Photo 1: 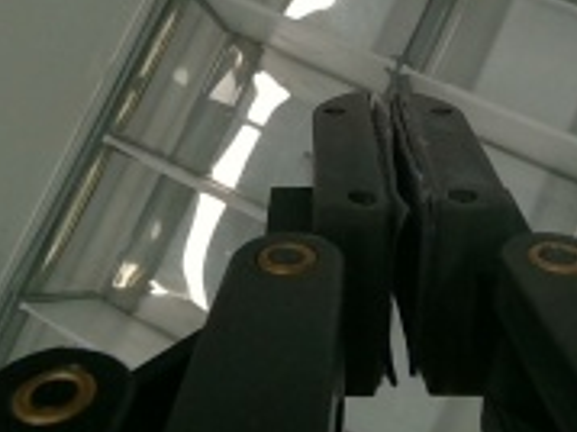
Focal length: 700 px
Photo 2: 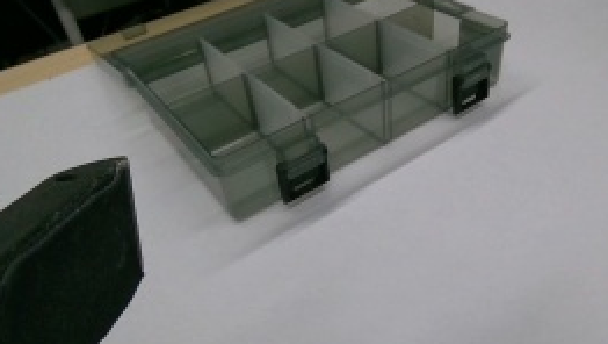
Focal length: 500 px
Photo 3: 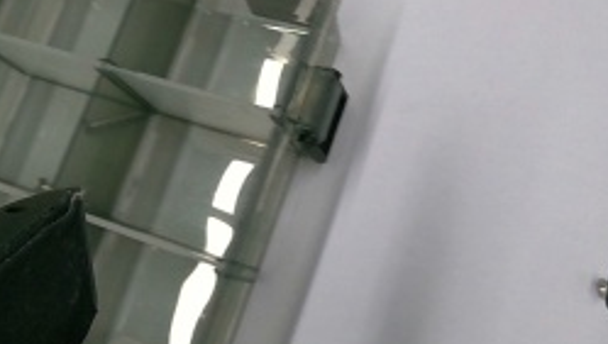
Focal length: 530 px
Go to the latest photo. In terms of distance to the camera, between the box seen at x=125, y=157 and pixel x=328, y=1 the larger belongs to the box seen at x=125, y=157.
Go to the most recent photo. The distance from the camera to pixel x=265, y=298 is 7.3 inches.
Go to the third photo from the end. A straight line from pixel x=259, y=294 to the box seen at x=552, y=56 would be 6.4 inches long.
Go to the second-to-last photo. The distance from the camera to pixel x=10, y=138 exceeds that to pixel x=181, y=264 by 4.1 inches.
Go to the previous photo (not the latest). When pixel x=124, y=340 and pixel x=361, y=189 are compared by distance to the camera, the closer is pixel x=124, y=340.
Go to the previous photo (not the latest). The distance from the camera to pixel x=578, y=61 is 12.9 inches.
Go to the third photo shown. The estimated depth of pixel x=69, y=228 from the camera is 3.3 inches.
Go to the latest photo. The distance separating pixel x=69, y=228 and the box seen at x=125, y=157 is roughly 4.8 inches.
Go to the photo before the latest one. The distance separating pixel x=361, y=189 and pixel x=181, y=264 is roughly 3.6 inches.
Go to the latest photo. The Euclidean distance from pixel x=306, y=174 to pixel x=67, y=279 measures 4.7 inches.
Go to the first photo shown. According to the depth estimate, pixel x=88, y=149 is 7.4 inches from the camera.
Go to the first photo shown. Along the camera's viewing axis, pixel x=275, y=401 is 2.3 inches out.
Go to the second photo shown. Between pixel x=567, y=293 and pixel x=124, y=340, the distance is 6.9 inches.
